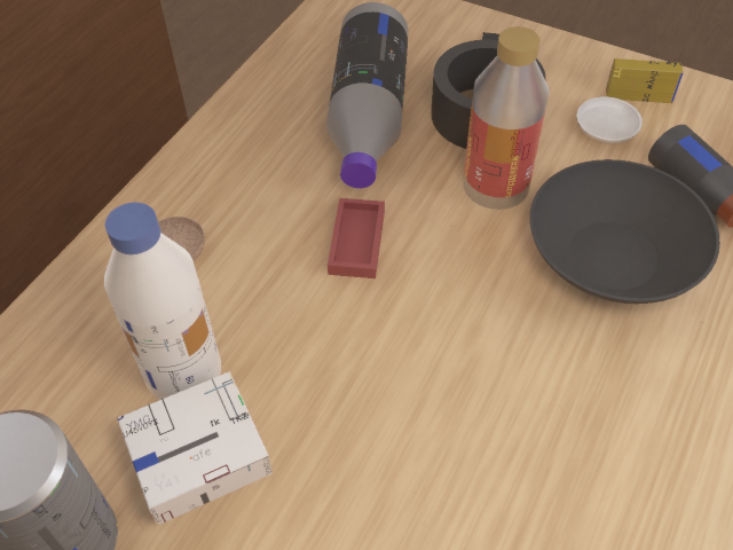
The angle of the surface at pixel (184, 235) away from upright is 90°.
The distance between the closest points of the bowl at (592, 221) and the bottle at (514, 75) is 0.019 metres.
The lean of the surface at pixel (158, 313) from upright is 1°.
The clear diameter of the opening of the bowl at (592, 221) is 0.140 metres.
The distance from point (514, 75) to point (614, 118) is 0.203 metres.
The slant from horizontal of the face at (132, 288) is 65°.
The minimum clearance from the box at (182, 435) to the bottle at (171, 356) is 0.006 metres.
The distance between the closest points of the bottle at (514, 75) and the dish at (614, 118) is 0.075 metres.
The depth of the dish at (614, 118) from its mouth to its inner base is 0.007 metres.
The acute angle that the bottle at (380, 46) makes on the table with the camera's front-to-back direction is 5°.
